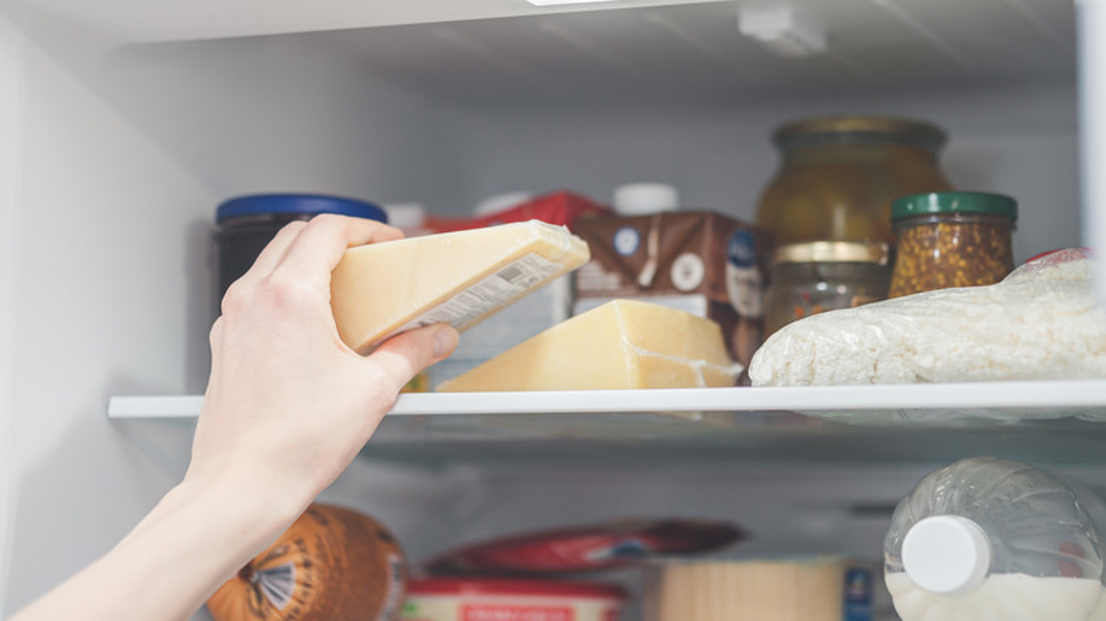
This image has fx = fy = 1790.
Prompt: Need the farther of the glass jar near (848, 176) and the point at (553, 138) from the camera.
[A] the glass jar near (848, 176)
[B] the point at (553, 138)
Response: B

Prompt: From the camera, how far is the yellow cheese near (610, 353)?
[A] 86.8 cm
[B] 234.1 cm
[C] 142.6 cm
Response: A

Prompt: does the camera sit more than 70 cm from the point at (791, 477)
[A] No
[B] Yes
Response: B

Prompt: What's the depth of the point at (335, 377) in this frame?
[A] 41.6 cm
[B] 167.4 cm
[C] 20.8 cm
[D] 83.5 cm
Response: D

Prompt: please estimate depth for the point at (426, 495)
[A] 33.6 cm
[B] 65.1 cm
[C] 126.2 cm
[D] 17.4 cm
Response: C

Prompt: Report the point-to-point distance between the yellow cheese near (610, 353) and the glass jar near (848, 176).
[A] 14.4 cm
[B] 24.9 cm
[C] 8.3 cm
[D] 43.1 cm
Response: B

